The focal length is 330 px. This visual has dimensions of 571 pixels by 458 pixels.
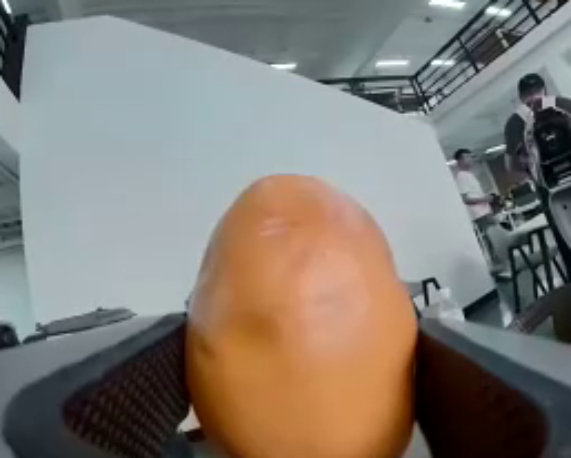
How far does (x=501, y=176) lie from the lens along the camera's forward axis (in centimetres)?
730.7

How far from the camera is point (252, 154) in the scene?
2.481 m

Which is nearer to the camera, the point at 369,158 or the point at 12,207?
the point at 369,158

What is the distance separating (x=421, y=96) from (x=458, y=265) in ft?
11.437

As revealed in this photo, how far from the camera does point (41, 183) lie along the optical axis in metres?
2.017

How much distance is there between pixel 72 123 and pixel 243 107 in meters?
1.301

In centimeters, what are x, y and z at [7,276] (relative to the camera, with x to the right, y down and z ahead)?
(-346.3, 76.1, 366.3)

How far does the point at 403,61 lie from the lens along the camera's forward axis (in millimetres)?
7301

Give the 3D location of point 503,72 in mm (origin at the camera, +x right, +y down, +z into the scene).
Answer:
(2906, -1952, 3584)

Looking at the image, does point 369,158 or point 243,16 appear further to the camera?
point 243,16

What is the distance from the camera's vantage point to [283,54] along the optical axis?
6.629 meters

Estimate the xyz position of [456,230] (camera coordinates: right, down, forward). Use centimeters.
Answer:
(164.4, 6.1, 305.3)

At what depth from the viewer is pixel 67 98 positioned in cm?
212.3

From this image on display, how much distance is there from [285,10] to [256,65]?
12.593 feet

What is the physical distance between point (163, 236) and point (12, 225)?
9.989ft

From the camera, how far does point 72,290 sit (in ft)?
6.504

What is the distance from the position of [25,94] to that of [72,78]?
38.3 cm

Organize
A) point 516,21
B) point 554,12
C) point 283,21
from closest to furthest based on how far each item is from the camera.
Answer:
point 554,12
point 516,21
point 283,21

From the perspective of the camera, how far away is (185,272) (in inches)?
86.54

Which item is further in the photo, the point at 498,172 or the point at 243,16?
the point at 498,172

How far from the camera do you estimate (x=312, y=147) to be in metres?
2.669

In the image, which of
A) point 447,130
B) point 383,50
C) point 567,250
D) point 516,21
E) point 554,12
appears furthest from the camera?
point 383,50

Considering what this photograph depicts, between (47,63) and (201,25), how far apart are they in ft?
13.139
